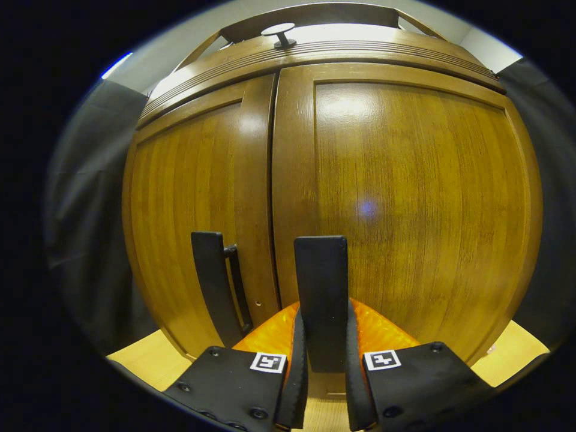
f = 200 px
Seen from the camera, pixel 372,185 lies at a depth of 13.9 cm.
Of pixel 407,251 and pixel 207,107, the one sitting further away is pixel 207,107.
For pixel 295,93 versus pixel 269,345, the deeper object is pixel 295,93.
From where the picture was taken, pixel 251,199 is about 15.3 cm away.
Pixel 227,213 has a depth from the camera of 18.2 cm.
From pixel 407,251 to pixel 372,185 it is 6.9 cm.
